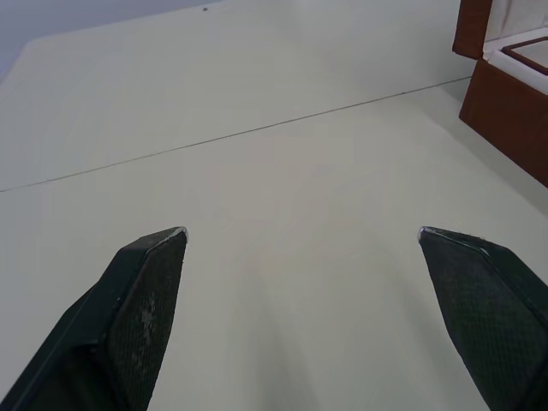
Euclidean the spot at (513, 102)–the spot at (464, 264) (centimeters) = 21.5
range to the spot at (464, 264) (centimeters) = 7.8
the spot at (513, 102) range from camera (centimeters) = 23.3
depth reading for the spot at (431, 271) (centimeters) = 9.3
